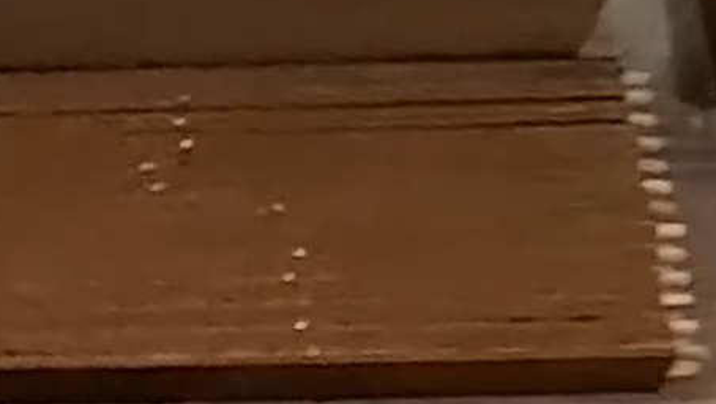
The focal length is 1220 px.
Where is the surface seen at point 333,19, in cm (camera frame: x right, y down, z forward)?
(-1.6, -11.3, 76.3)

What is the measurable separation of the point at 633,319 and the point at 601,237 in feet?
0.166

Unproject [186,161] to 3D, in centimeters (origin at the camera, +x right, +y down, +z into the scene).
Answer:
(-10.1, -2.4, 71.9)

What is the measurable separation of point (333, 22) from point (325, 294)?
185 mm

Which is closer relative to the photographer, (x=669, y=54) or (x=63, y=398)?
(x=63, y=398)

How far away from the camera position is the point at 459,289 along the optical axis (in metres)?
0.684

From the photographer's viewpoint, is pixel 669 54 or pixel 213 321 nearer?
pixel 213 321

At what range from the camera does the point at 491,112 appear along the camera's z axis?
2.434 feet

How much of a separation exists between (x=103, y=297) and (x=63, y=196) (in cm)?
7.0

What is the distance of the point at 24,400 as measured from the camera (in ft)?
2.252

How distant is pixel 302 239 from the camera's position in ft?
2.262

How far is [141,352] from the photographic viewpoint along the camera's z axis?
65.7 cm

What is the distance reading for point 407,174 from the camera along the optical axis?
71.8 centimetres

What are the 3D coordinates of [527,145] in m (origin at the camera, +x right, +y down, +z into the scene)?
(0.099, -0.033, 0.726)

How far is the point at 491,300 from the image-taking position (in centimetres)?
68.1

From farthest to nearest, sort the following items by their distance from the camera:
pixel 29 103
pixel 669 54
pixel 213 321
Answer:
pixel 669 54
pixel 29 103
pixel 213 321

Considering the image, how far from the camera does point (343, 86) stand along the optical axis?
2.491 ft

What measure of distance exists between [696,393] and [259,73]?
1.049 ft

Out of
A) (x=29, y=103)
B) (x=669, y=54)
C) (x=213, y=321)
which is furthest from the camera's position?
(x=669, y=54)

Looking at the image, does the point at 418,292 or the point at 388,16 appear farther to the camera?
the point at 388,16

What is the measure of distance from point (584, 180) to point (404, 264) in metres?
0.116

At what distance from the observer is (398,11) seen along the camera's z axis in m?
0.759

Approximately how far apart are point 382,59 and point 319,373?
0.675 feet
